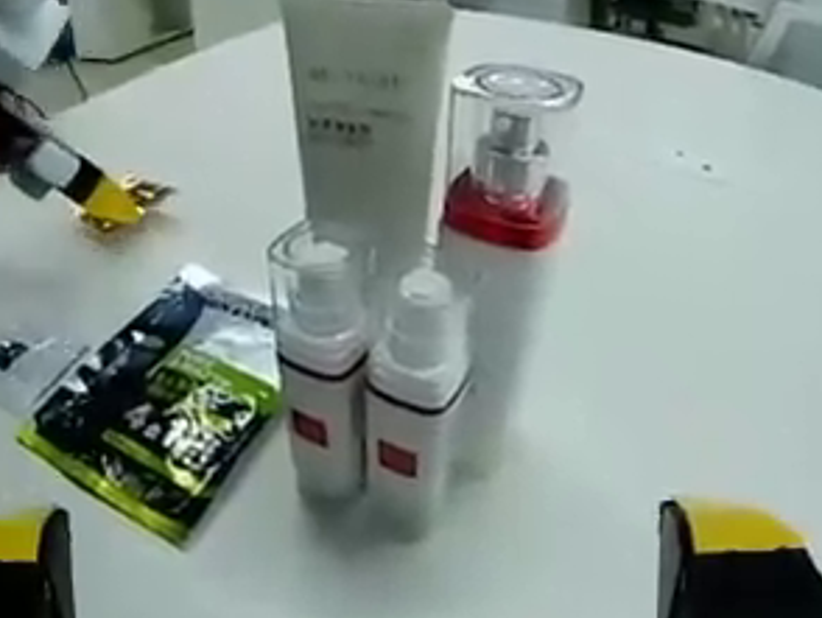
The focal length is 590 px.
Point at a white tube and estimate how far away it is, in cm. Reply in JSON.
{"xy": [370, 113], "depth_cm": 19.6}
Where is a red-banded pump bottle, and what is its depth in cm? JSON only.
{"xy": [501, 250], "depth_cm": 18.5}
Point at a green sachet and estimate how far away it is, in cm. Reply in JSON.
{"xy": [149, 398], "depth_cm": 27.8}
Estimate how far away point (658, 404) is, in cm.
27.6
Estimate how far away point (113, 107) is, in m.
0.67
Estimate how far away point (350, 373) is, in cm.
19.0
